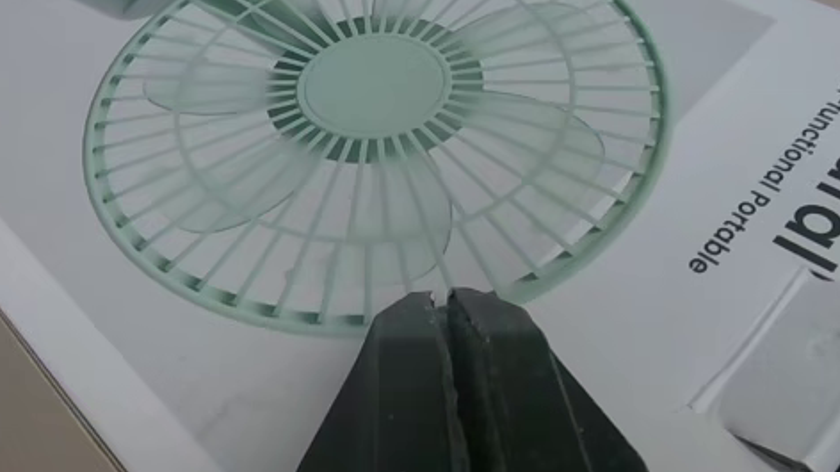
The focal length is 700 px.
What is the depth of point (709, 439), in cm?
9.0
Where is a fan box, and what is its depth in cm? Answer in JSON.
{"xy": [785, 271], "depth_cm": 10.4}
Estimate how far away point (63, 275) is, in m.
0.110
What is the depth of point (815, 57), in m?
0.127
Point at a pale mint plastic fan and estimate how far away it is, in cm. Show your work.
Position in the image: (378, 114)
Edges: (88, 176), (660, 77)
Size in the image = sqrt((660 - 88)^2 + (176 - 77)^2) = 581 px
Actual size ≈ 10.5 cm
Depth = focal length * actual size / size in the image = 700 * 10.5 / 581 = 12.7 cm
